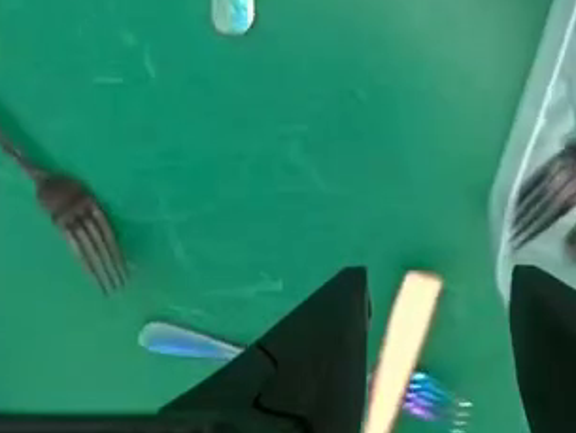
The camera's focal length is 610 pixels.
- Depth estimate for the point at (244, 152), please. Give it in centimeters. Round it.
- 31 centimeters
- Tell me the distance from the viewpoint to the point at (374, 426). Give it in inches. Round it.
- 13 inches
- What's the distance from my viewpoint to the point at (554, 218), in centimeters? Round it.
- 28 centimeters
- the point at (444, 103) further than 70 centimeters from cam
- Nope
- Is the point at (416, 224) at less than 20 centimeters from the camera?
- Nope
